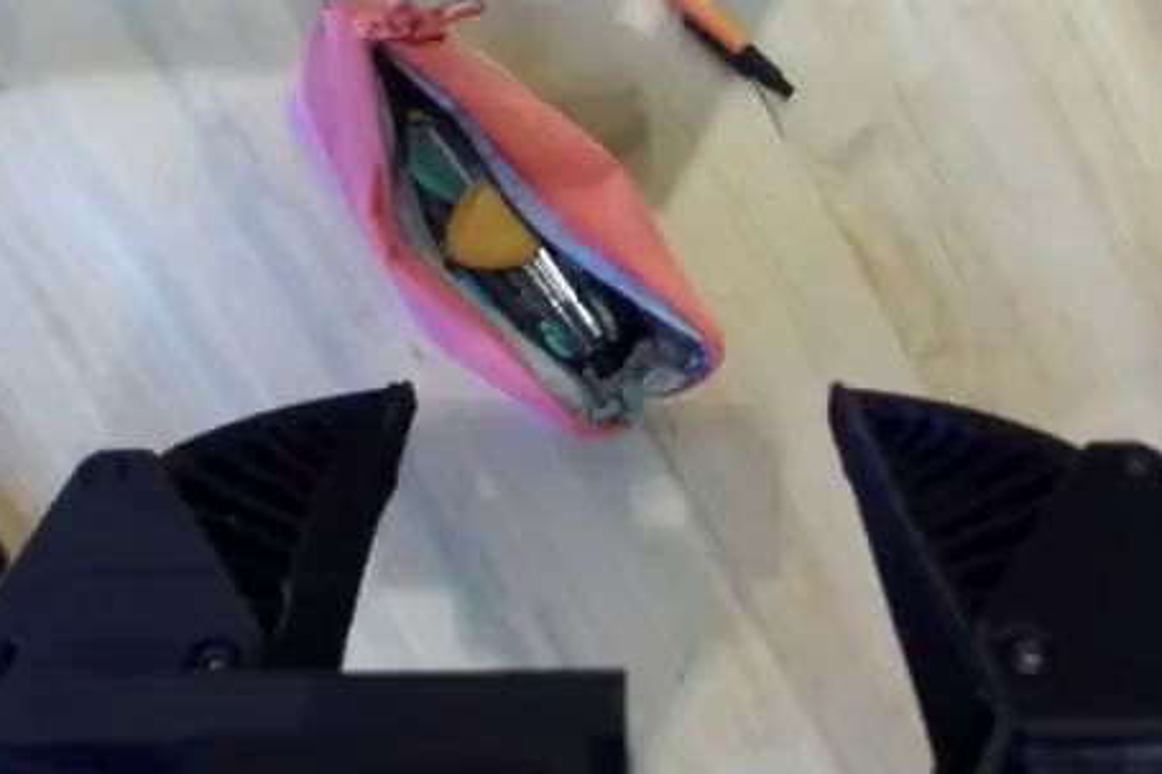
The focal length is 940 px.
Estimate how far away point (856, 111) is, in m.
0.474
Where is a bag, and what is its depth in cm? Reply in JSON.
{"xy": [504, 238], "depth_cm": 40.9}
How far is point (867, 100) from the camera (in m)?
0.475
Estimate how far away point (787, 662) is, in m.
0.465
